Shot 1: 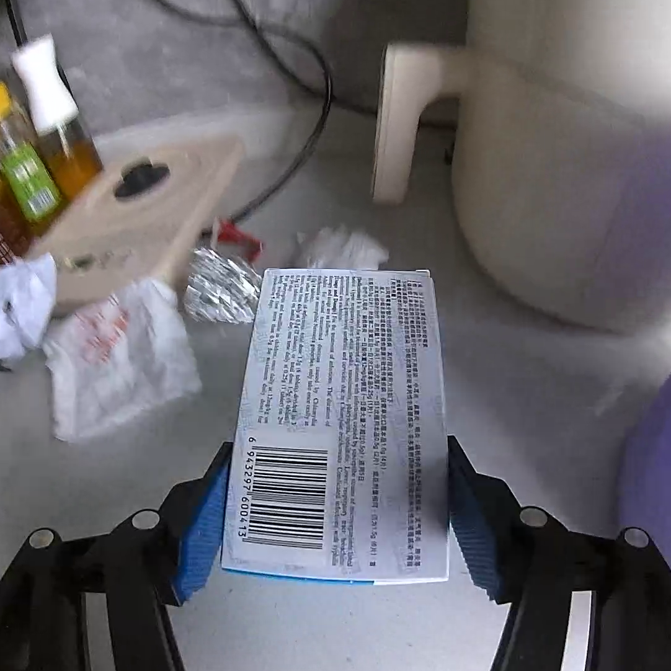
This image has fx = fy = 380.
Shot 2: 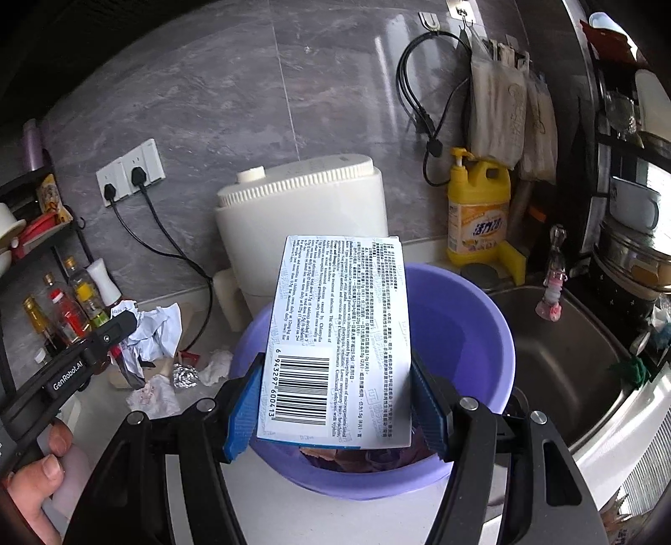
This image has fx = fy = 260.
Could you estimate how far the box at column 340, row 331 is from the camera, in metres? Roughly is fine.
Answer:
Around 0.11m.
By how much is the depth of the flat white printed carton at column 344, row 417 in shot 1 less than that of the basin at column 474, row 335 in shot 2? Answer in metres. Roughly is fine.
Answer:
0.07m.
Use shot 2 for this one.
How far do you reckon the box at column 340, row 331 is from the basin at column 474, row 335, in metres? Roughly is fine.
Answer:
Around 0.13m.
